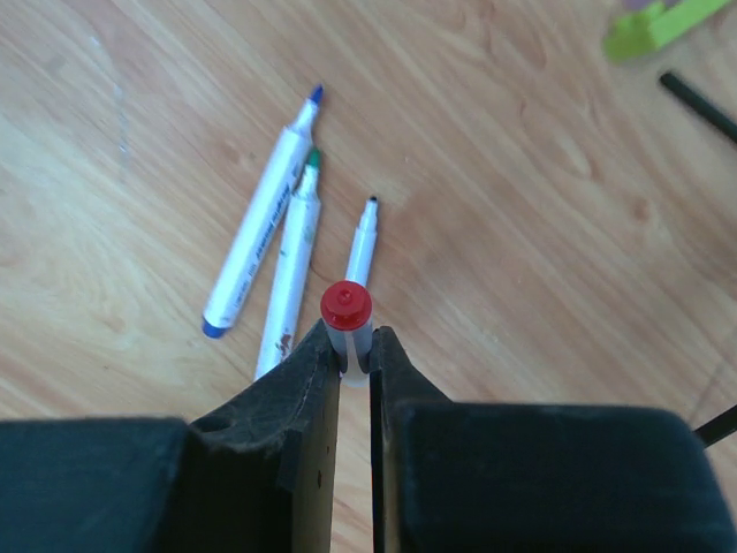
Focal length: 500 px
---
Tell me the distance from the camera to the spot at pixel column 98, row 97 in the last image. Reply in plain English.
Estimated at 191 mm.

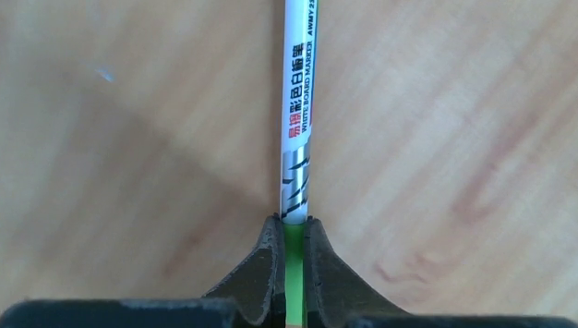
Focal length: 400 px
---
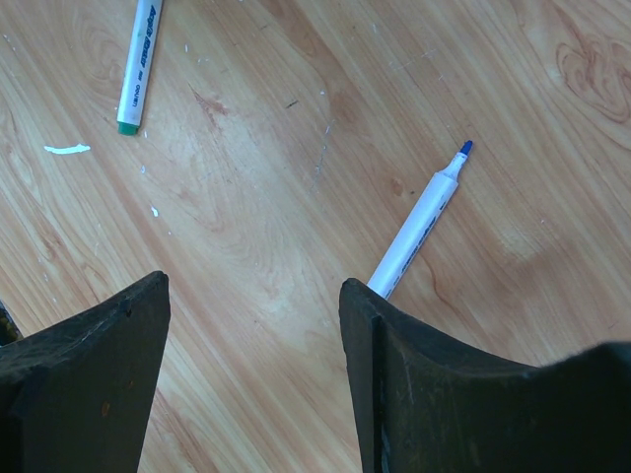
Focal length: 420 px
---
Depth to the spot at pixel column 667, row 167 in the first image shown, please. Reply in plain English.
The spot at pixel column 667, row 167 in the first image shown sits about 219 mm away.

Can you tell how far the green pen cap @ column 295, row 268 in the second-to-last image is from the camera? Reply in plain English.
Around 95 mm.

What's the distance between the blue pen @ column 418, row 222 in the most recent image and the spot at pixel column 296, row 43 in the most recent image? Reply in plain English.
Around 114 mm.

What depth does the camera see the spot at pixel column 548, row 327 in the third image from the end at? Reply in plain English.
Somewhere near 234 mm.

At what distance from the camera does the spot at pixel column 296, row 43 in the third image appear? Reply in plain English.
Around 225 mm.

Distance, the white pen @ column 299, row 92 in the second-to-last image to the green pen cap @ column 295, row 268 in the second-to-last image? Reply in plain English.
Roughly 59 mm in a straight line.

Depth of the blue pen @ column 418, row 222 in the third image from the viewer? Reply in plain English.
Close to 221 mm.

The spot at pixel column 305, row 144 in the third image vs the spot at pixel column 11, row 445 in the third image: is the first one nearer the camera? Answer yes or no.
no

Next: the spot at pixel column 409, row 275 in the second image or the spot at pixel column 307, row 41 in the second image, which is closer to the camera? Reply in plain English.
The spot at pixel column 307, row 41 in the second image, I think.

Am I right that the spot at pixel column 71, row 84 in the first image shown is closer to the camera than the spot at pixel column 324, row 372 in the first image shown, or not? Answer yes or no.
no

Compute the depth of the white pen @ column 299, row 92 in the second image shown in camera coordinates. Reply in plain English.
130 mm or so.

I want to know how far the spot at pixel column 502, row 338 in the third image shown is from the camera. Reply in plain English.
Roughly 232 mm from the viewpoint.

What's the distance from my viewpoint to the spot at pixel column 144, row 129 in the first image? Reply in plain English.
Somewhere near 196 mm.

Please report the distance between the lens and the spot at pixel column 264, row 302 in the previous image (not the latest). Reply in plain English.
75 mm, roughly.

